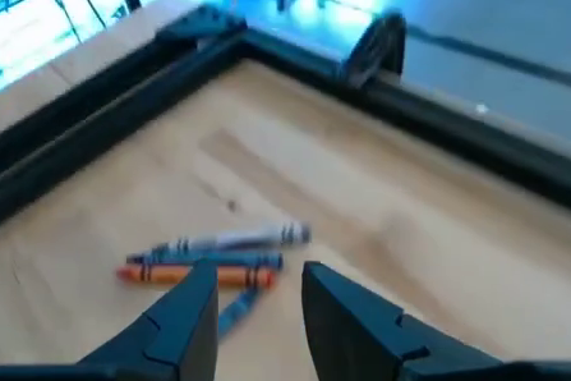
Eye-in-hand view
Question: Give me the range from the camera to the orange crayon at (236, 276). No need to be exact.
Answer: 22cm, roughly.

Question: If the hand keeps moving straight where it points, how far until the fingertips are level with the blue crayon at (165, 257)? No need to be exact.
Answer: It's 12cm.

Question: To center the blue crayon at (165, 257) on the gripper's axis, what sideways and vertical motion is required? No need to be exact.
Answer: It's 5cm to the left and 6cm down in the gripper's frame.

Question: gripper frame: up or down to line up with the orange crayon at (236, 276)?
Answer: The gripper should go down.

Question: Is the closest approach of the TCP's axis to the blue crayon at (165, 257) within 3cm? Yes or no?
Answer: no

